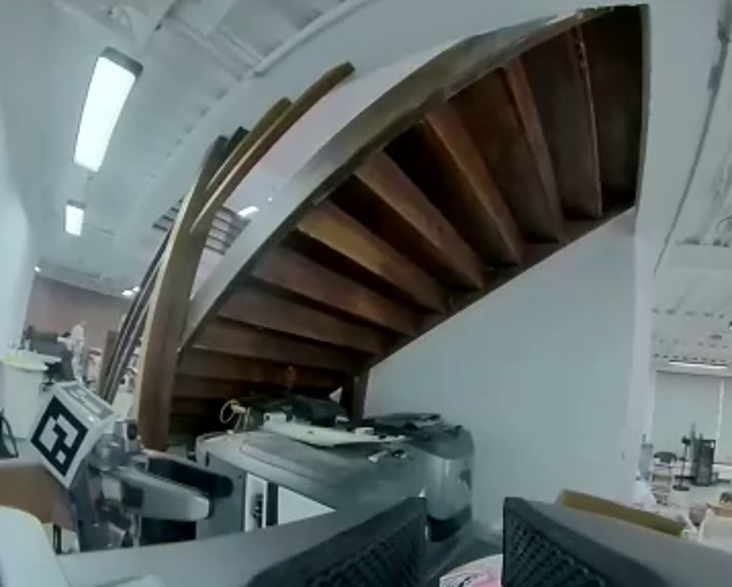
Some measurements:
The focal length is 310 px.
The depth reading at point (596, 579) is 0.04 meters.
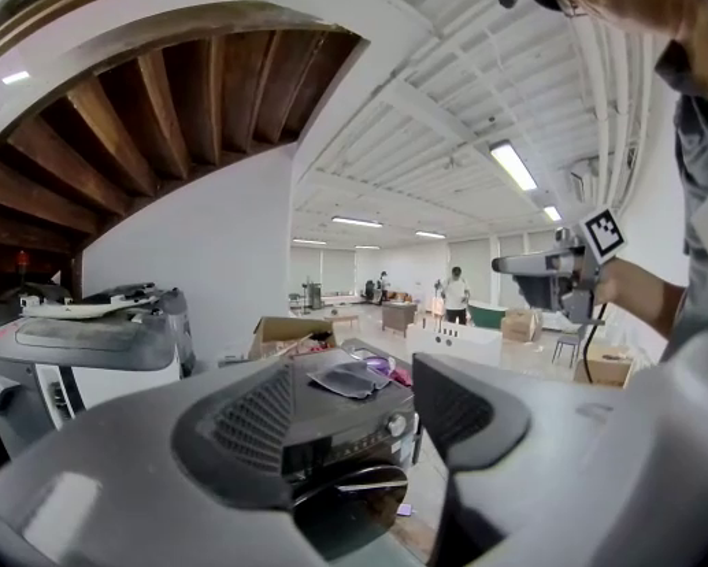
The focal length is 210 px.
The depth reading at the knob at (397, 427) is 0.57 meters.
